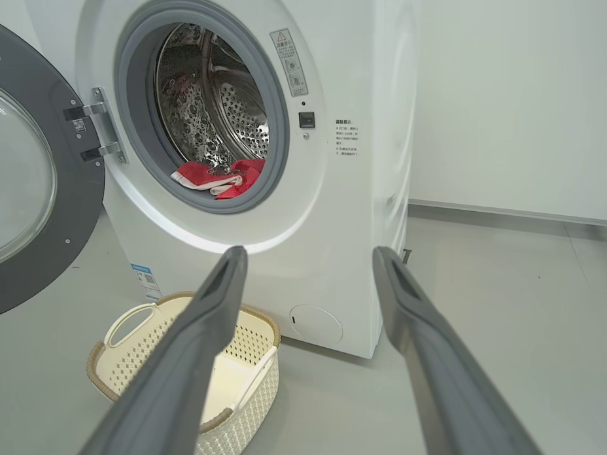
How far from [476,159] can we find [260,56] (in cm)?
77.4

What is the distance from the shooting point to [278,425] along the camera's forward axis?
0.541 metres

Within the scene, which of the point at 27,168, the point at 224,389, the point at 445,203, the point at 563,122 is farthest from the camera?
the point at 445,203

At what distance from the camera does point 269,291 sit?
0.627 m

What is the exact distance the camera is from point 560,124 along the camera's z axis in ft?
2.775

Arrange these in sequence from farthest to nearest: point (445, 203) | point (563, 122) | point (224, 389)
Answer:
point (445, 203) > point (563, 122) > point (224, 389)

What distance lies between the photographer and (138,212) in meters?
0.667

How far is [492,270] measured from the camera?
0.890 metres

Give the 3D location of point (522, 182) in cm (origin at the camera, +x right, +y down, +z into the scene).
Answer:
(63.4, -12.9, 95.1)

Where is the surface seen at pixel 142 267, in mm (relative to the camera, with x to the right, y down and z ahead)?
(-383, 95, 755)

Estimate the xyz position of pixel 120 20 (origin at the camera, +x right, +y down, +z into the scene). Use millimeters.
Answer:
(-279, -316, 503)

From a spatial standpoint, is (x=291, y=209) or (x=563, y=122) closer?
(x=291, y=209)

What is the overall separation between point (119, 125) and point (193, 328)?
640 millimetres

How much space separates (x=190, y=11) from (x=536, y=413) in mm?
821

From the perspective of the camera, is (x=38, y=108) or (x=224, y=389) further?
(x=224, y=389)

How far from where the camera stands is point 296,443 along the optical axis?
512 mm

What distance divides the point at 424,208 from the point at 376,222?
0.823 m

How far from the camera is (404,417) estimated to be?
541 millimetres

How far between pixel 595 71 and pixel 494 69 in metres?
0.219

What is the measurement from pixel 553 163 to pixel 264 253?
0.844 m

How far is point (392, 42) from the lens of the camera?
435 mm

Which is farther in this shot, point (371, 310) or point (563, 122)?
point (563, 122)

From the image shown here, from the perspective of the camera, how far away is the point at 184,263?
685 mm
